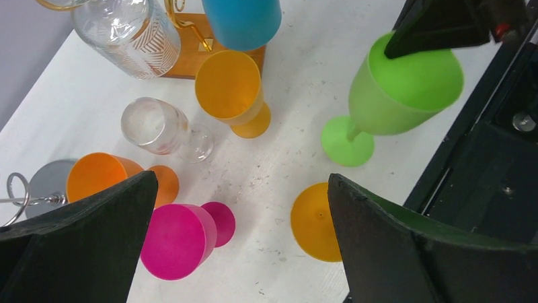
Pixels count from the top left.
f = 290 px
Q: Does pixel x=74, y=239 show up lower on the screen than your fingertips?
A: Yes.
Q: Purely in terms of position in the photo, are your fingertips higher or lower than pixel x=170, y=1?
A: In the photo, the fingertips appear lower than pixel x=170, y=1.
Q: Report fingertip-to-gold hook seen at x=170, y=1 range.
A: My estimate: 312 millimeters.
